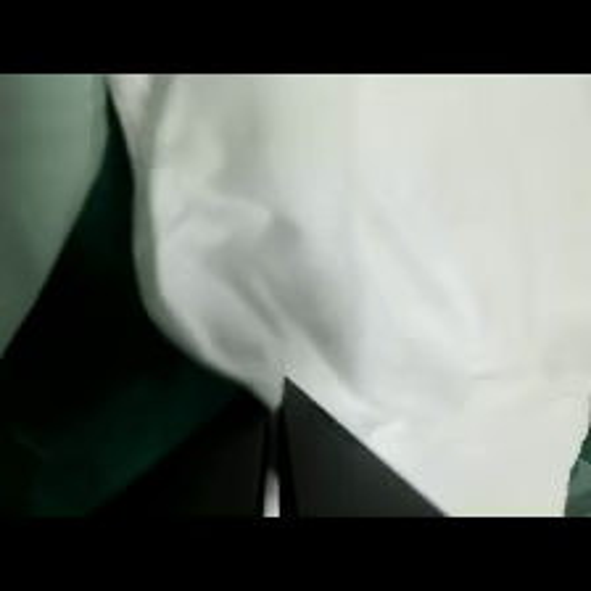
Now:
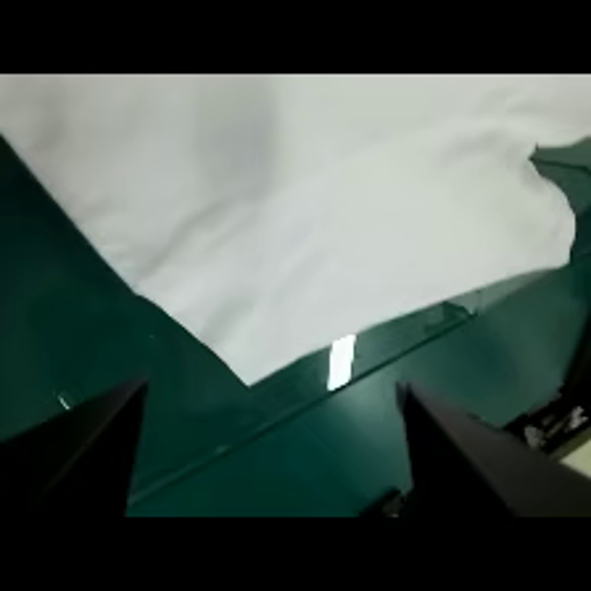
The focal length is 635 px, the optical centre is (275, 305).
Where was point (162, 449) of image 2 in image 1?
out of view
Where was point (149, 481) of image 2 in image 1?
out of view
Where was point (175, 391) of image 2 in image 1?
out of view
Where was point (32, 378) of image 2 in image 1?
out of view
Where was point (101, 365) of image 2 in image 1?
out of view
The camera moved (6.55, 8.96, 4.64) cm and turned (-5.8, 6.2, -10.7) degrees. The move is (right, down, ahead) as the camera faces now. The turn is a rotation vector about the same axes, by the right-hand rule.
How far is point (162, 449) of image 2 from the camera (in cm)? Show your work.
Same point in image 1: out of view, so can't triangulate
Estimated depth ≈ 32.1 cm
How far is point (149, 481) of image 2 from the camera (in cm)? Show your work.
Same point in image 1: out of view, so can't triangulate
Estimated depth ≈ 32.5 cm
